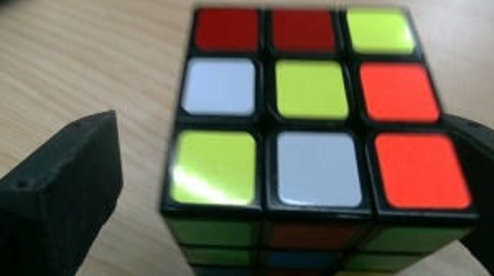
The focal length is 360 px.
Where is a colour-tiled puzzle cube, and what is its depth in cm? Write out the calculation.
Position in the image: (316, 188)
Opposite edges: (170, 144), (453, 144)
Size in pixels = 453 - 170 = 283 px
True size ≈ 4.8 cm
Distance = focal length · true size / size in pixels = 360 · 4.8 / 283 = 6.1 cm
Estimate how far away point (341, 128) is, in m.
0.062
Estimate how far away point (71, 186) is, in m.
0.068
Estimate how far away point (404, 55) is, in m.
0.072
